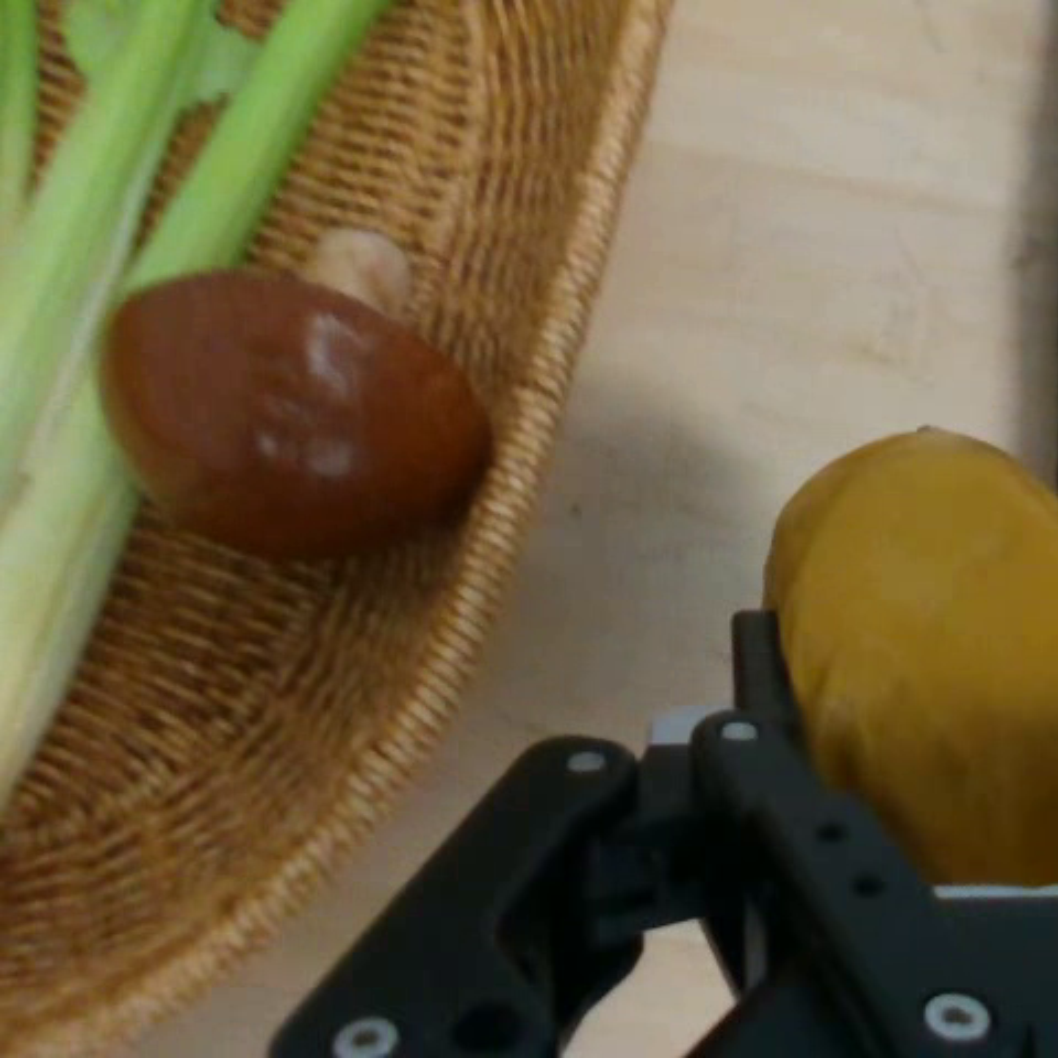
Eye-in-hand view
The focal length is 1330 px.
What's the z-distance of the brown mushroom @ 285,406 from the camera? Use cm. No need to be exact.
I'd estimate 25 cm.
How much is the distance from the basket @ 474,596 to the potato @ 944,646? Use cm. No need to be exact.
Roughly 11 cm.
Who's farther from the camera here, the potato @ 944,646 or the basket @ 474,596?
I think the basket.
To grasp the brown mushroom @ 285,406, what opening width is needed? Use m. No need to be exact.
It's about 0.06 m across.
